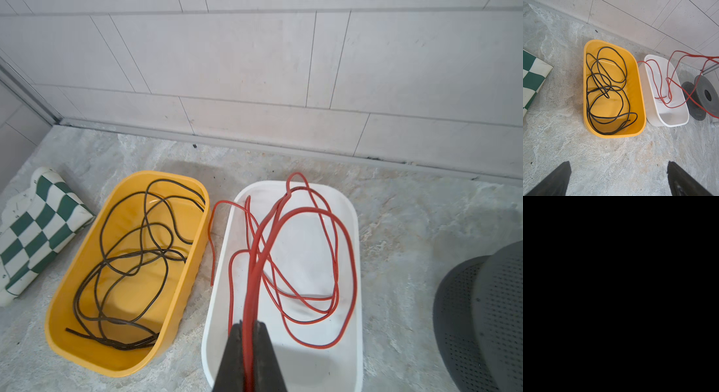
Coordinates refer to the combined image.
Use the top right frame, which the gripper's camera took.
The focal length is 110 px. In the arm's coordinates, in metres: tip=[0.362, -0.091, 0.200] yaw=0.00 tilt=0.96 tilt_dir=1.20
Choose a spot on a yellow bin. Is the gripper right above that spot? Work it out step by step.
Yellow bin: pixel (636, 91)
Going straight down, the gripper lands at: (578, 160)
Gap right in the image ≈ 0.136 m
Gap up in the image ≈ 0.171 m
Image right, in the arm's axes = (cos(yaw), sin(yaw)) = (cos(0.00), sin(0.00)) = (1.000, 0.000)
Image up, in the arm's axes = (-sin(yaw), cos(yaw)) = (0.000, 1.000)
Move = gap right * image right + gap up * image up = 0.136 * (1.000, 0.000) + 0.171 * (0.000, 1.000) = (0.136, 0.171) m
Goal = tip + move = (0.362, -0.091) + (0.136, 0.171) = (0.498, 0.080) m
Length of the move = sqrt(0.136^2 + 0.171^2) = 0.218 m
Lined up (within 0.02 m)? 0.218 >= 0.02, so no
